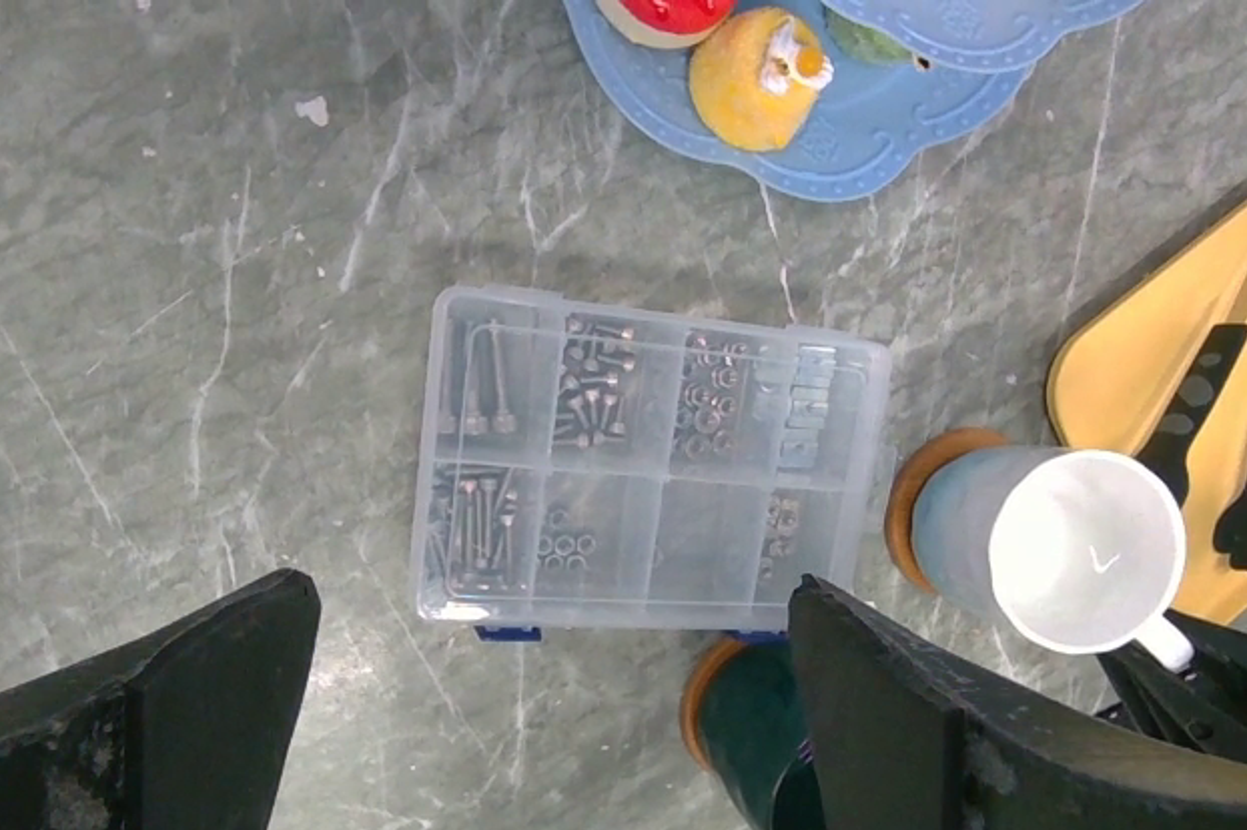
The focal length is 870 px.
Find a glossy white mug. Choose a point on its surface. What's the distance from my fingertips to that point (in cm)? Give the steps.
Where the fingertips would meet: at (547, 588), depth ≈ 14.9 cm
Glossy white mug: at (1049, 536), depth ≈ 39.4 cm
Ahead = object depth − fingertip depth = 39.4 − 14.9 = 24.5 cm
Right of the fingertips ≈ 22.0 cm
Down from the fingertips ≈ 0.5 cm
Straight-line distance = √(ahead² + right² + down²) = √(24.5² + 22.0² + 0.5²) = 32.9 cm
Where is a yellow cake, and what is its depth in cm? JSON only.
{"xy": [758, 75], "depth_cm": 34.1}
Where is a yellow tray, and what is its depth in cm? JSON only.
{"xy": [1119, 365], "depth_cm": 46.9}
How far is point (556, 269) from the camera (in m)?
0.378
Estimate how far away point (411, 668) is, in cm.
39.8
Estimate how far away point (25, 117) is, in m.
0.312
